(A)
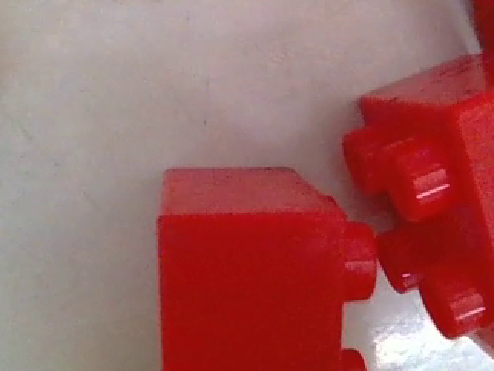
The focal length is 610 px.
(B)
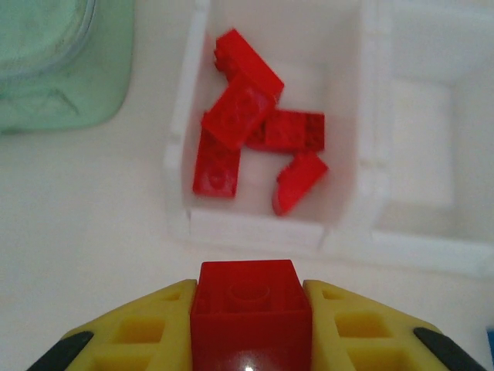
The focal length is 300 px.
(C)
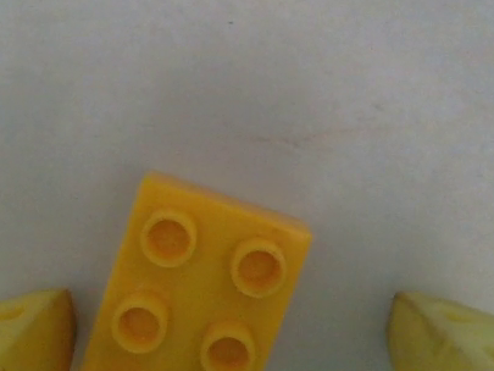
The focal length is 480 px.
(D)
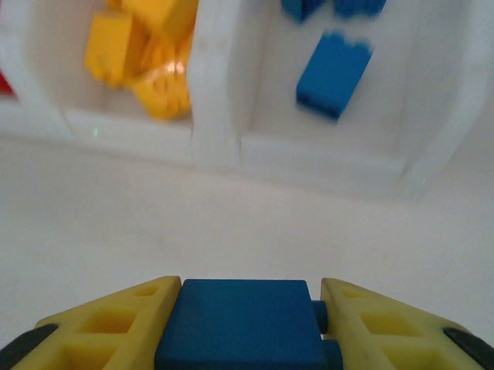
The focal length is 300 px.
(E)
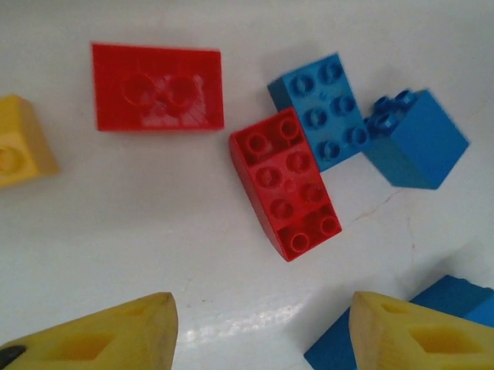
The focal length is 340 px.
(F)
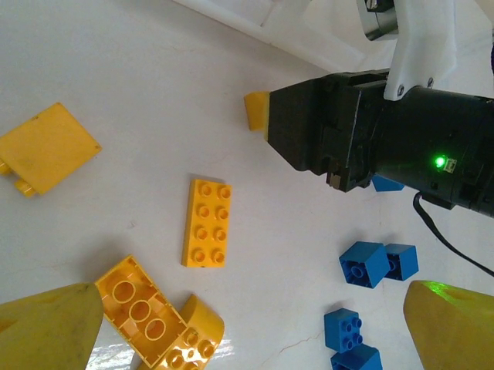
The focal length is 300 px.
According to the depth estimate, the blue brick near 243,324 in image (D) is 7.6 cm from the camera.
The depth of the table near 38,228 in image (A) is 8.8 cm.
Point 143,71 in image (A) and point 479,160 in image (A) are 4.7 cm apart.
